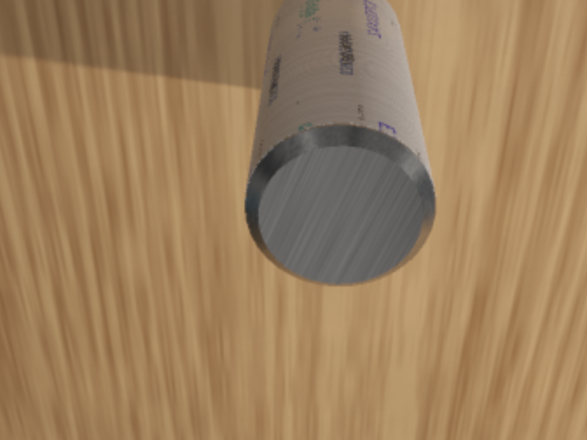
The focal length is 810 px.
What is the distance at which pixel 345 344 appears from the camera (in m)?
0.424

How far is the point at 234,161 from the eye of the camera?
0.366 meters

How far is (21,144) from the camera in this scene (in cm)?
36.5

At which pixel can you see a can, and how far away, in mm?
(338, 140), 209 mm

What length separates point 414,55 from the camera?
0.335m

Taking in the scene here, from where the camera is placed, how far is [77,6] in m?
0.330

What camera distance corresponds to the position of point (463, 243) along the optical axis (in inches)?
15.21

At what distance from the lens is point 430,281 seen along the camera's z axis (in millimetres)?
400
